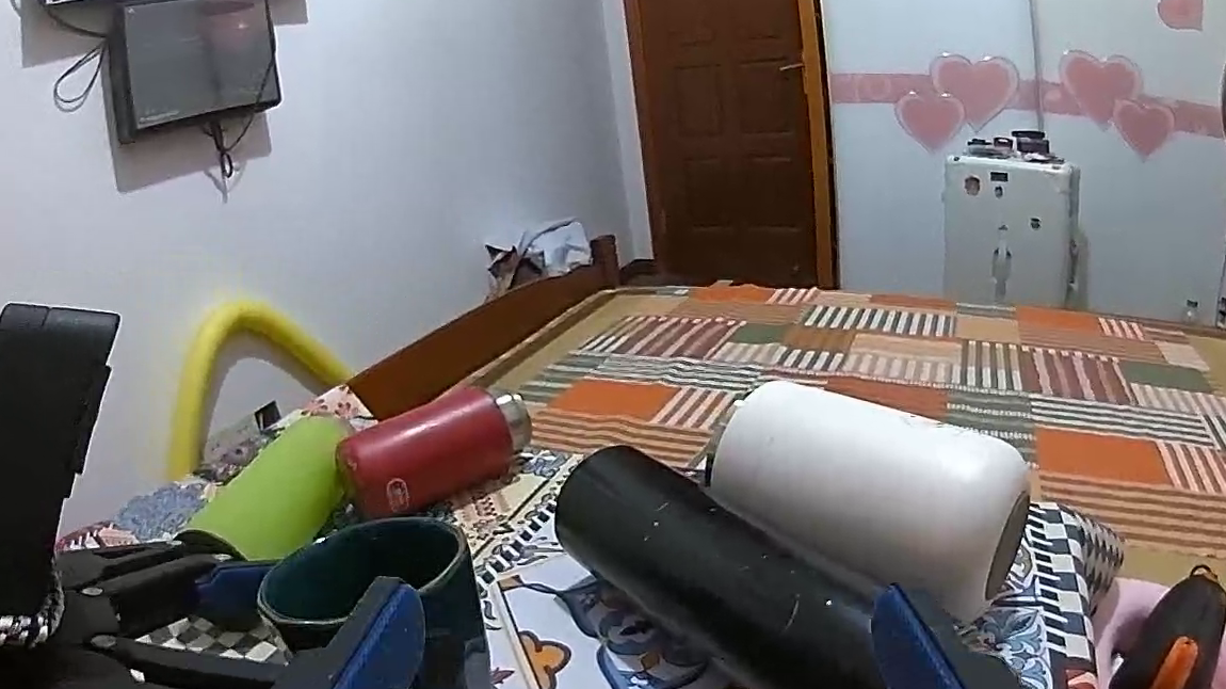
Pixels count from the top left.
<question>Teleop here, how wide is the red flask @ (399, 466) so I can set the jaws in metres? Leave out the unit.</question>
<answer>0.059</answer>
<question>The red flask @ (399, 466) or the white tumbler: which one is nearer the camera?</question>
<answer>white tumbler</answer>
